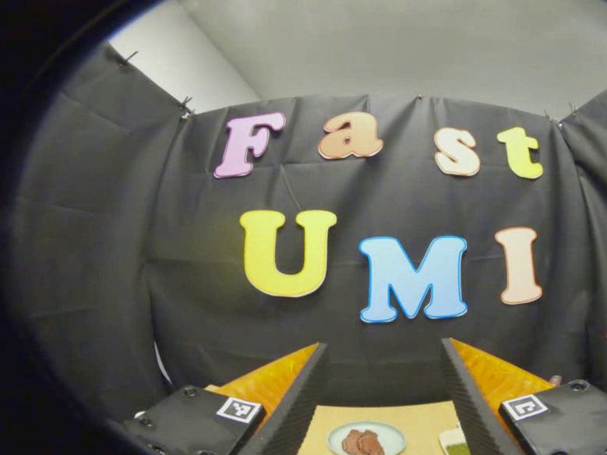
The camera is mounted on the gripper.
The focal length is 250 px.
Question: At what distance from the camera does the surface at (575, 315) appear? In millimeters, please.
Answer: The depth is 372 mm.

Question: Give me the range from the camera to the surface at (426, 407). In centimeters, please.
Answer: That's 56.0 cm.

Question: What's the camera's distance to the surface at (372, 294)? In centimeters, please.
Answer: It's 75.7 cm away.

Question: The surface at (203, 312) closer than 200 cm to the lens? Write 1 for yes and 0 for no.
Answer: 1

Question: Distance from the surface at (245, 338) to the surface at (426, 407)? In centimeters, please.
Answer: I'd say 70.8 cm.

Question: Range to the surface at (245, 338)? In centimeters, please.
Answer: Close to 83.7 cm.

